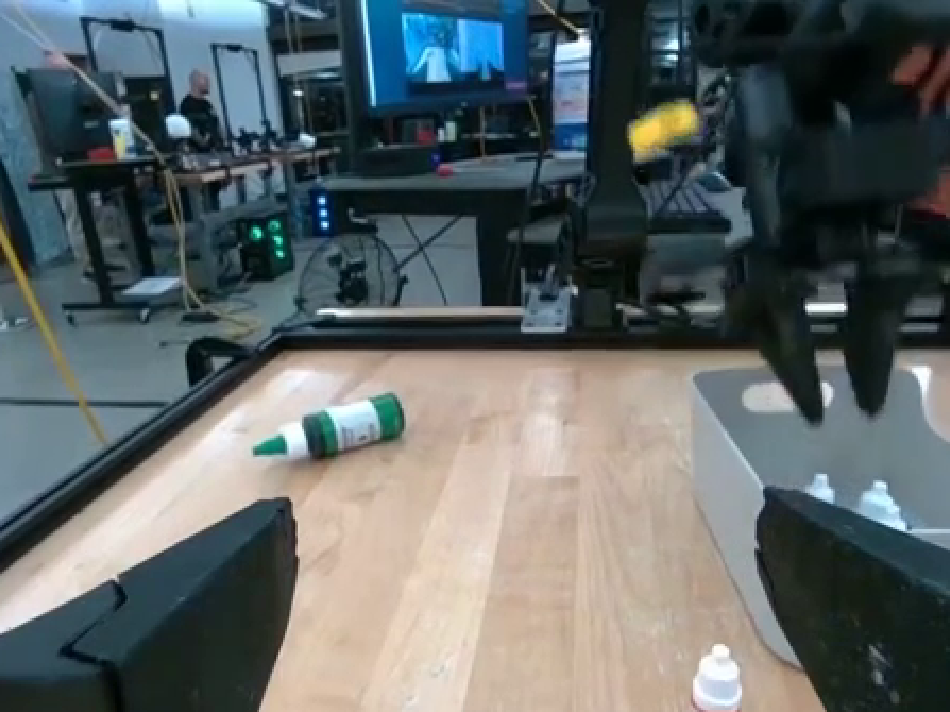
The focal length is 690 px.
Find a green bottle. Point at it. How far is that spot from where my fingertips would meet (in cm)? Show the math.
Where the fingertips would meet: at (522, 509), depth ≈ 11.0 cm
Green bottle: at (360, 424), depth ≈ 54.6 cm
Forward = object depth - fingertip depth = 54.6 - 11.0 = 43.6 cm
Right of the fingertips ≈ -8.8 cm
Down from the fingertips ≈ 0.8 cm
Distance = sqrt(forward^2 + right^2 + down^2) = sqrt(43.6^2 + (-8.8)^2 + 0.8^2) = 44.5 cm
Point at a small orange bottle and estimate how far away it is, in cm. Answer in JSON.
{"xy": [715, 702], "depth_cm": 26.0}
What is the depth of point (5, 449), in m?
2.636
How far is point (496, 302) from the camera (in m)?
1.203
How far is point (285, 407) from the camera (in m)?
0.650
